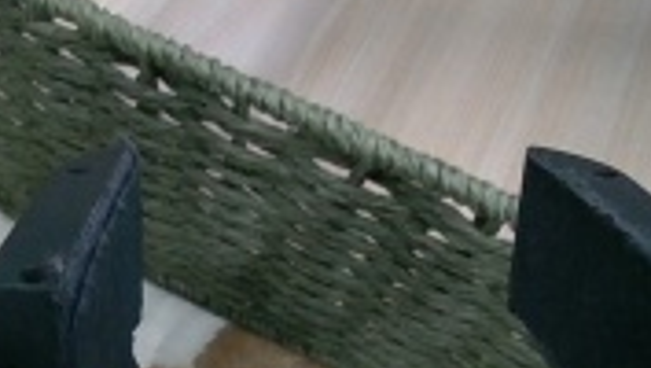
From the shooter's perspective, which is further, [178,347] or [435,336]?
[178,347]

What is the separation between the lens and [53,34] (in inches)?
7.01

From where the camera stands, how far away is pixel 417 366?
22.4cm

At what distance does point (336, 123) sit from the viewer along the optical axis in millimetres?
164

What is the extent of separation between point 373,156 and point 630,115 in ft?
0.661

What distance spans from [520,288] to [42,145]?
15.9 cm

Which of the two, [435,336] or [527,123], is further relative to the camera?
[527,123]

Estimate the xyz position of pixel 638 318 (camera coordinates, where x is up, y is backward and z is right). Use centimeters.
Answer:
(-1.3, -7.9, 3.0)

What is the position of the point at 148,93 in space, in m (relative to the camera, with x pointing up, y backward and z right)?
(0.021, -0.180, -0.041)

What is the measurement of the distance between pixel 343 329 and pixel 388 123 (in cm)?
11.1

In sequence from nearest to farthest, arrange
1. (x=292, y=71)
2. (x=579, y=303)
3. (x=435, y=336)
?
(x=579, y=303) → (x=435, y=336) → (x=292, y=71)

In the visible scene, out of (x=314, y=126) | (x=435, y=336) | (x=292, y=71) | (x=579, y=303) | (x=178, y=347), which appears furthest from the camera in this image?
(x=292, y=71)

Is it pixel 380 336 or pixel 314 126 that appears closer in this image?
pixel 314 126

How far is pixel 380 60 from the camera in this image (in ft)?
1.076

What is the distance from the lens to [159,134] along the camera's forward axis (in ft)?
0.628

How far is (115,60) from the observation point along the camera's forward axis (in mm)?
175

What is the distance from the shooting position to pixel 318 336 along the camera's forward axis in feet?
0.769

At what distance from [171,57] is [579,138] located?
20.2 centimetres

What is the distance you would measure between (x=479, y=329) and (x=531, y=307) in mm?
97

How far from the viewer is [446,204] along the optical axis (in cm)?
16.5

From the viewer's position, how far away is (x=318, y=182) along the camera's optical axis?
0.178 metres

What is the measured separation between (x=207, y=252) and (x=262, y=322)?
0.032 m

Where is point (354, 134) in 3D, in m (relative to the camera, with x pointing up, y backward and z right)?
(0.010, -0.163, 0.006)
